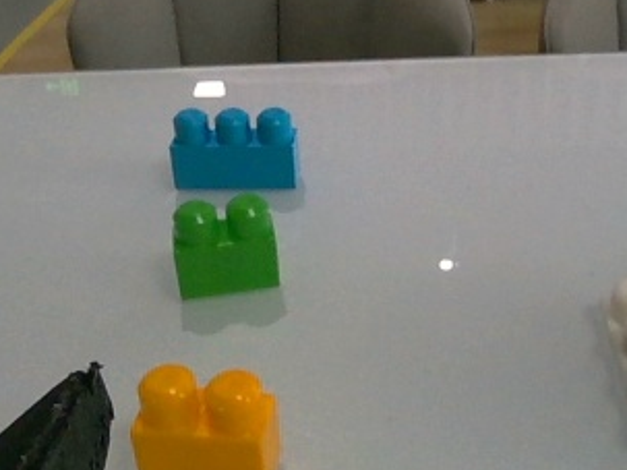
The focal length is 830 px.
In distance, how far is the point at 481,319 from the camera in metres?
0.509

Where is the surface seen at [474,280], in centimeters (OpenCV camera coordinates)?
(10.6, 3.0, 54.2)

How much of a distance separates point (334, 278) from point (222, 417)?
0.184 meters

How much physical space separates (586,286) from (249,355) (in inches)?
8.69

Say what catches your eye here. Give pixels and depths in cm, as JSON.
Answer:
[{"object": "yellow block", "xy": [207, 431], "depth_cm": 39.0}]

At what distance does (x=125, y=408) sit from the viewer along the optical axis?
462 mm

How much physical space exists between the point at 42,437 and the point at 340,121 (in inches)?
26.98

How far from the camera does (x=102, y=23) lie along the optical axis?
3.193 feet

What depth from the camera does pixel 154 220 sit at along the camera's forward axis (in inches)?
24.64

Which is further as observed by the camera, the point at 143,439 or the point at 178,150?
the point at 178,150

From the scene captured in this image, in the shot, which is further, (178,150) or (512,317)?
(178,150)

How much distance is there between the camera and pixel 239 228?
1.696 ft

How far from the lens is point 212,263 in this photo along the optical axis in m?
0.523

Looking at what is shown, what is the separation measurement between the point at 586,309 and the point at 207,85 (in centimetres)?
47.6

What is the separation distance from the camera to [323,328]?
0.511 meters

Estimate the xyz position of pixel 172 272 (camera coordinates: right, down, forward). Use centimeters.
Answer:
(-9.5, 2.5, 56.8)

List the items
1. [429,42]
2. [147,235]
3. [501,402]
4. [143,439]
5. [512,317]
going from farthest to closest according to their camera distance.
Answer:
[429,42]
[147,235]
[512,317]
[501,402]
[143,439]

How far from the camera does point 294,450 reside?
429mm
